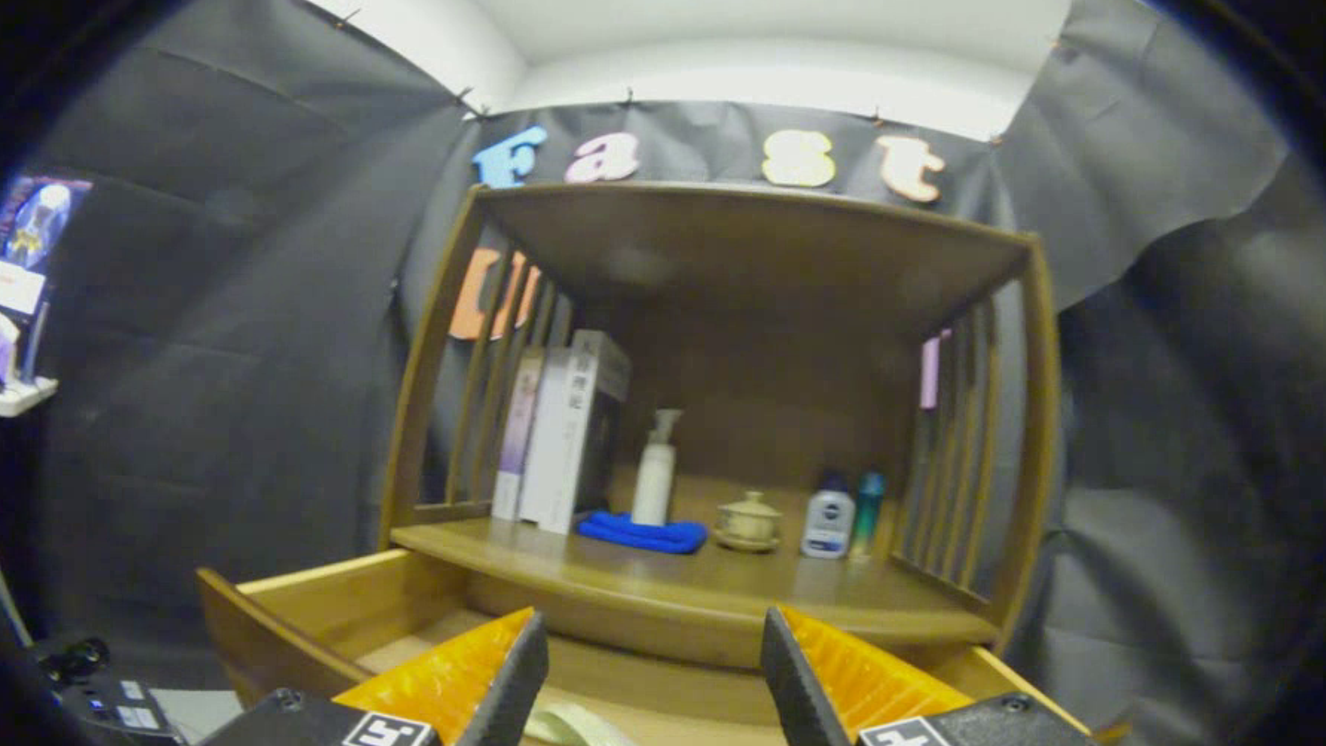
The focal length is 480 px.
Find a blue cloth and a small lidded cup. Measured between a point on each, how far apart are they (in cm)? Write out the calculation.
Blue cloth: pixel (641, 532), depth: about 52.7 cm
Small lidded cup: pixel (748, 520), depth: about 57.9 cm
Gap across the image: about 12.9 cm
Depth gap = 57.9 - 52.7 = 5.2 cm
Total distance = sqrt(gap across the image^2 + depth gap^2) = sqrt(12.9^2 + 5.2^2) = 13.9 cm
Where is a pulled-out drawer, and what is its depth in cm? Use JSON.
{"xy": [330, 595], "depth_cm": 27.6}
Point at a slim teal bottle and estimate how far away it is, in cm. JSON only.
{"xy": [867, 508], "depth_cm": 60.6}
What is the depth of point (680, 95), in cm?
123.5
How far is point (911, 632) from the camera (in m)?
0.291
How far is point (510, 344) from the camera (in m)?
0.549
